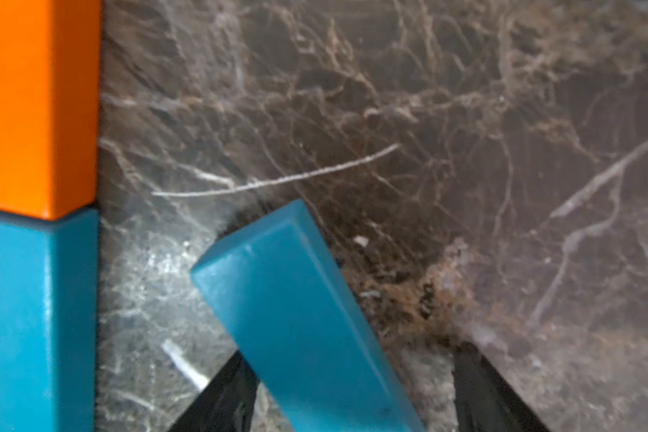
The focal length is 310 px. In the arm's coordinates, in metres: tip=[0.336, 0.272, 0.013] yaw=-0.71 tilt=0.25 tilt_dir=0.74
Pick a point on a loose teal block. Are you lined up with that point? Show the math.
Loose teal block: pixel (297, 318)
Going straight down, the gripper lands at: (356, 361)
Error right in the image ~ -0.014 m
Error up in the image ~ 0.024 m
Image right, in the arm's axes = (cos(yaw), sin(yaw)) = (cos(-0.71), sin(-0.71)) = (0.758, -0.652)
Image up, in the arm's axes = (-sin(yaw), cos(yaw)) = (0.652, 0.758)
Move = error right * image right + error up * image up = -0.014 * (0.758, -0.652) + 0.024 * (0.652, 0.758) = (0.005, 0.027) m
Target = tip + move = (0.336, 0.272) + (0.005, 0.027) = (0.341, 0.299) m
Length of the move = sqrt(0.005**2 + 0.027**2) = 0.027 m
Lined up (within 0.02 m)? 0.027 >= 0.02, so no
